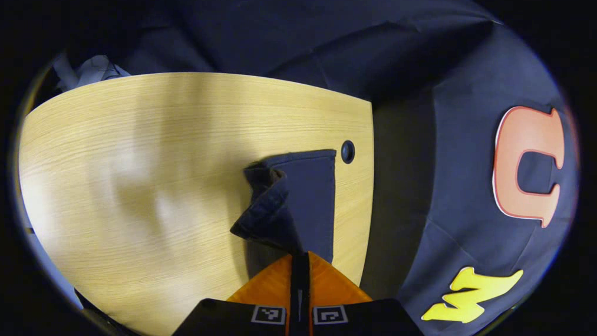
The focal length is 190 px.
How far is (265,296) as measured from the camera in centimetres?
7.6

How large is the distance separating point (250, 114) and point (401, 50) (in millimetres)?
432

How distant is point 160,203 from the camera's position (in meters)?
0.181

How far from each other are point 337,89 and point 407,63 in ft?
0.839

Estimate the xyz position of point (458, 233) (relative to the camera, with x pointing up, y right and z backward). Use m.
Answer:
(-0.177, 0.402, -0.316)

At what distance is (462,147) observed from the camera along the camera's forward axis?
0.964 feet

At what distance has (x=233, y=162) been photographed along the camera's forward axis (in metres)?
0.248

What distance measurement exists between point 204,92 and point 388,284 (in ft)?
2.521

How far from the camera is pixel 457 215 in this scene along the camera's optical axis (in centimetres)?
32.0

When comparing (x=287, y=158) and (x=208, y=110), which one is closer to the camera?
(x=208, y=110)

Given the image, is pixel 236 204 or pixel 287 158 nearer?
pixel 236 204

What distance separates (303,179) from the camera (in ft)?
1.080

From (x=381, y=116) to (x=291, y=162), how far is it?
13.51 inches

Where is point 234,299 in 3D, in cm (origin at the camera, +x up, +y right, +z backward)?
(-7.7, -3.4, -7.1)

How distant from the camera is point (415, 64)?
1.108ft

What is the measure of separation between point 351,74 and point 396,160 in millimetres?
324

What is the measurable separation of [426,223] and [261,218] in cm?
44.5

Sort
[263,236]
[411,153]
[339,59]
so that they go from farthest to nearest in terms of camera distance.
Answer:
[339,59] → [411,153] → [263,236]

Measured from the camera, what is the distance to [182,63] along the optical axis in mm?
527

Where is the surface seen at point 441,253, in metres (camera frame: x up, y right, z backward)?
(-0.258, 0.389, -0.350)

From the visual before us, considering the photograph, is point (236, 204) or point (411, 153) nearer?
point (236, 204)

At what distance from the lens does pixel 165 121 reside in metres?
0.178

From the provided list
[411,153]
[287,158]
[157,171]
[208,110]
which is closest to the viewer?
[157,171]
